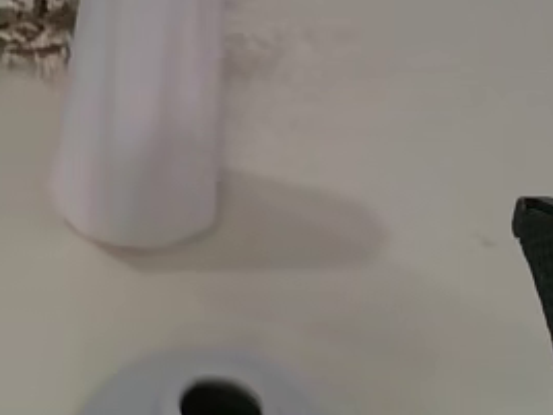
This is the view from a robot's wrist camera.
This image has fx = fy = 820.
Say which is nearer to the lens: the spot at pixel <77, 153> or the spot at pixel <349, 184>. the spot at pixel <77, 153>
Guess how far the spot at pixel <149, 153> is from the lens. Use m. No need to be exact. 0.32 metres
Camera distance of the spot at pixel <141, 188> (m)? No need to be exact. 0.32 metres
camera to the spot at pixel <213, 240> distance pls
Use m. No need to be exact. 0.37 metres
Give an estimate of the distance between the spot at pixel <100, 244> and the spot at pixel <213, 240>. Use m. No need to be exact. 0.05 metres
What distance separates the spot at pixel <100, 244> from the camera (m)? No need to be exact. 0.35 metres
